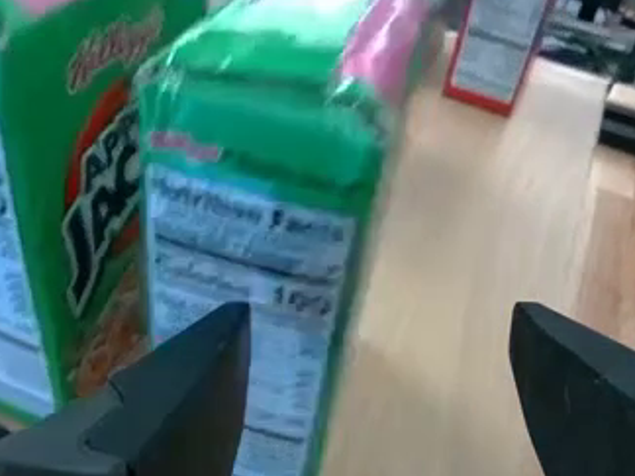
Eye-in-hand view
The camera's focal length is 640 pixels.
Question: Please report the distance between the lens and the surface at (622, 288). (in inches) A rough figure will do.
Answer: around 19in

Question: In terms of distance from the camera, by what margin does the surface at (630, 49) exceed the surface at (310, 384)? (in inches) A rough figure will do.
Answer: around 101in

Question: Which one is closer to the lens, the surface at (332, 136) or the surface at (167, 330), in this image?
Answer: the surface at (332, 136)

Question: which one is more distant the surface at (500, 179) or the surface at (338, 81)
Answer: the surface at (500, 179)

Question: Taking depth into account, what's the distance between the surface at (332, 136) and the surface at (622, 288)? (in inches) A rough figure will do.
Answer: around 18in

